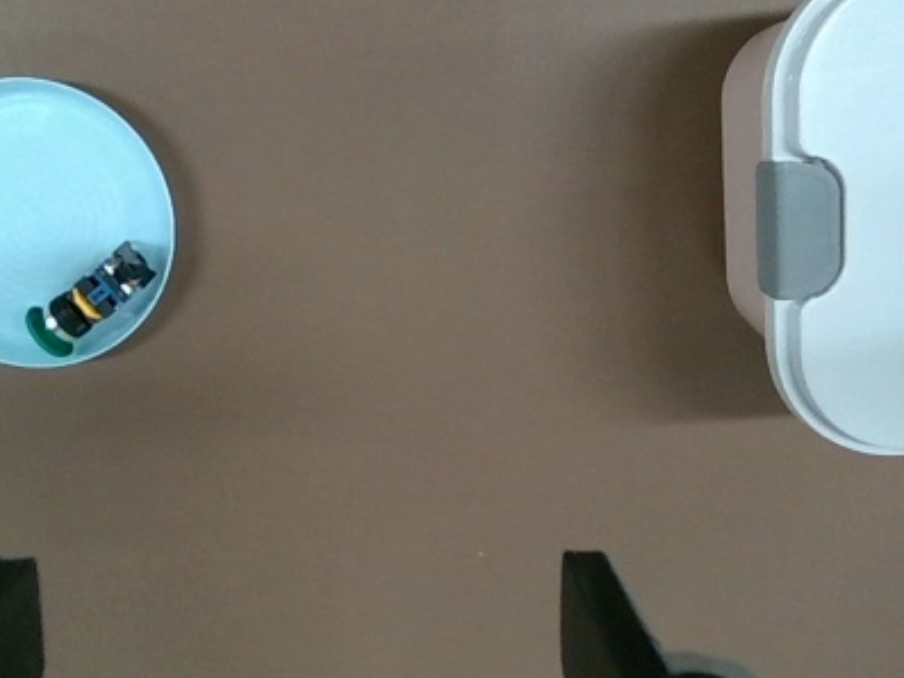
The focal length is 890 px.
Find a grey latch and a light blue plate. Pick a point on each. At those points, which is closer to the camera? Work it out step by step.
Grey latch: pixel (798, 194), depth: about 39.7 cm
Light blue plate: pixel (19, 183), depth: about 56.3 cm
Compare the depths: 39.7 < 56.3
Closer to the camera: grey latch
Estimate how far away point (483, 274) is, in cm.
56.5
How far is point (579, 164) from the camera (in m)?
0.551
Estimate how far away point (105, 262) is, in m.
0.545
